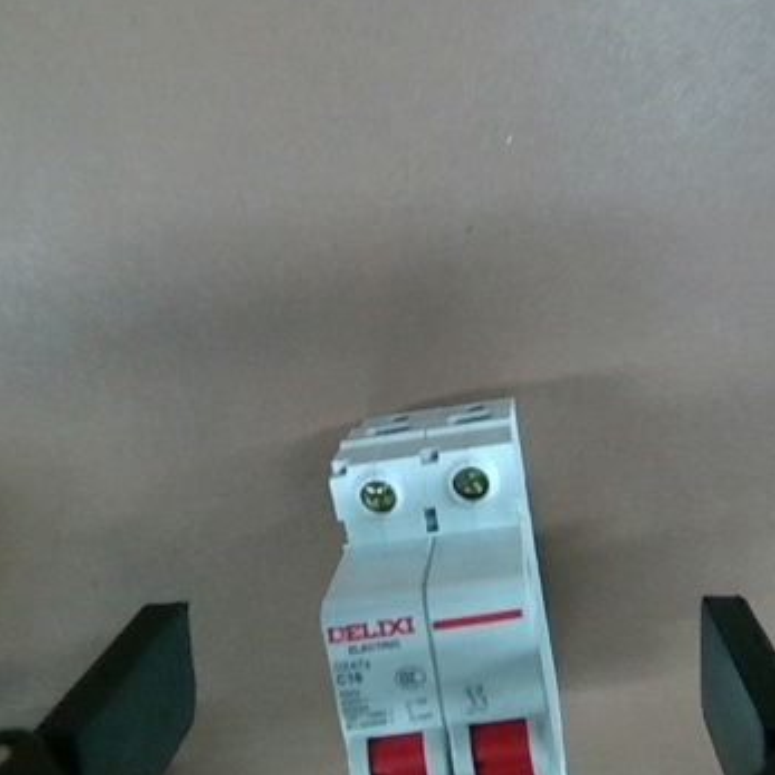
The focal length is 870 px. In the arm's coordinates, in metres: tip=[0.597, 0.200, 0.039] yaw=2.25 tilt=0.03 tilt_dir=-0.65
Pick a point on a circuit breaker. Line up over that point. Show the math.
Circuit breaker: at (443, 624)
Spot straight below the gripper: (446, 615)
Offset right in the image ≈ 0.001 m
Offset up in the image ≈ 0.007 m
Image right, in the arm's axes = (cos(yaw), sin(yaw)) = (cos(2.25), sin(2.25)) = (-0.628, 0.778)
Image up, in the arm's axes = (-sin(yaw), cos(yaw)) = (-0.778, -0.628)
Move = offset right * image right + offset up * image up = 0.001 * (-0.628, 0.778) + 0.007 * (-0.778, -0.628) = (-0.006, -0.004) m
New position = tip + move = (0.597, 0.200) + (-0.006, -0.004) = (0.591, 0.196) m
Distance to move = sqrt((-0.006)^2 + (-0.004)^2) = 0.007 m
Lined up before the move (within 0.02 m)? 0.007 < 0.02, so yes
